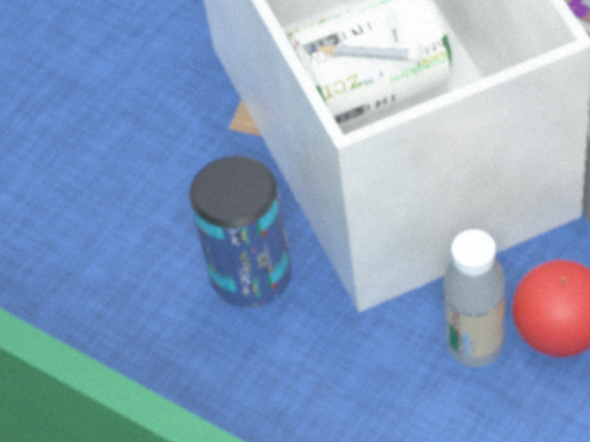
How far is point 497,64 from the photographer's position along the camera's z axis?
1.487 metres

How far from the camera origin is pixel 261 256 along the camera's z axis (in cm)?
138.2

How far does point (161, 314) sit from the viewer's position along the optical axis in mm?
1445

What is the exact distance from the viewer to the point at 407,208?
1341mm

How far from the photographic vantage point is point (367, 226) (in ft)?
4.385

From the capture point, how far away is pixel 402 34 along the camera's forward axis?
146.9 cm

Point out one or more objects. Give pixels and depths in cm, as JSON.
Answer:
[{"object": "bottle", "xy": [474, 300], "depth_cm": 131.2}, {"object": "pencil", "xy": [372, 53], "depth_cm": 143.1}]

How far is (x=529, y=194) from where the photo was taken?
1398 millimetres

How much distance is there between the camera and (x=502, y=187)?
1.374 metres

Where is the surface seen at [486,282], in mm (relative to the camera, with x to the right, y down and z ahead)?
(139, 45, 1304)
